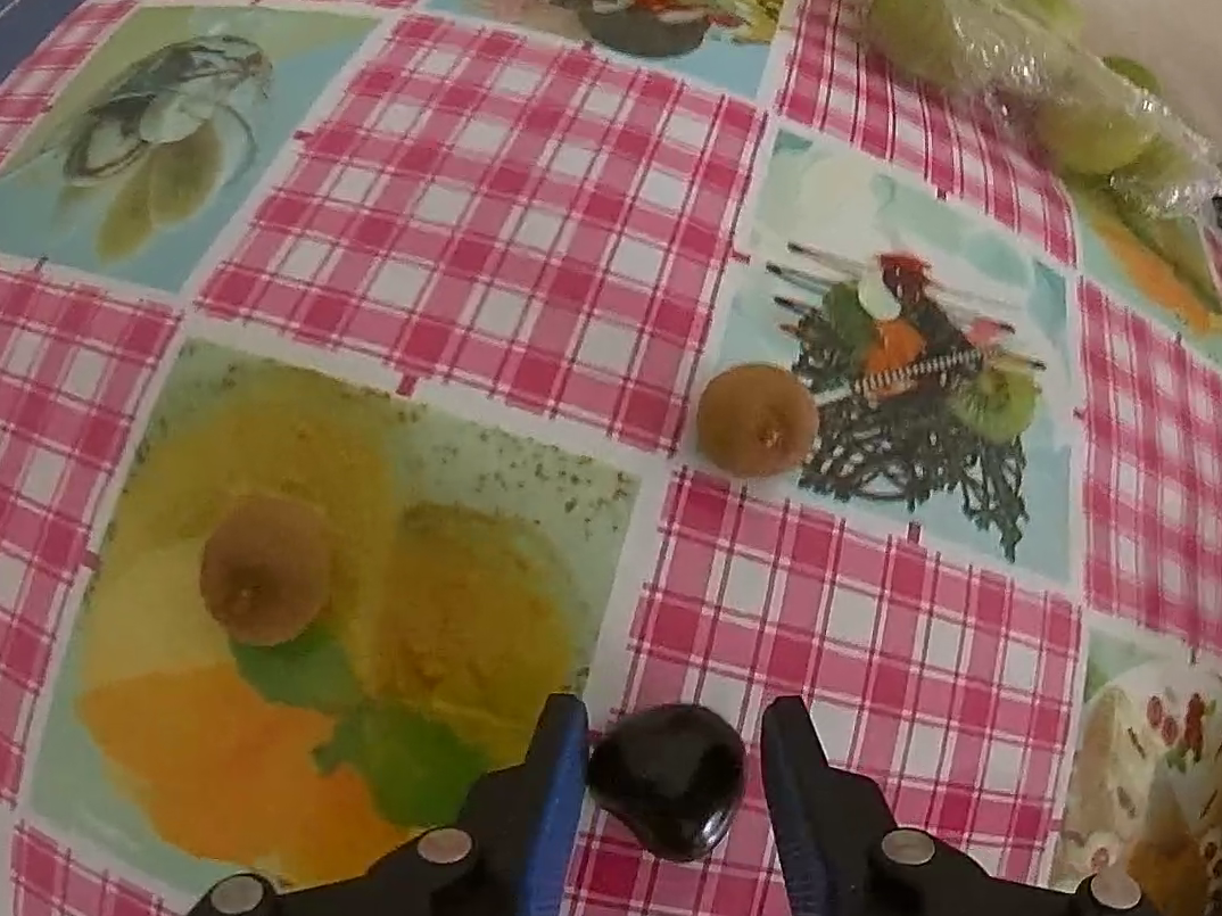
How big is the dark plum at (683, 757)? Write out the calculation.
Real size ≈ 2.7 cm
Edges: (623, 826), (721, 716)
Size in pixels = sqrt((721 - 623)^2 + (826 - 716)^2) = 147 px
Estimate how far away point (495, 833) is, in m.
0.08
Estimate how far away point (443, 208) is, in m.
0.15
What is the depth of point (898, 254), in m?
0.19
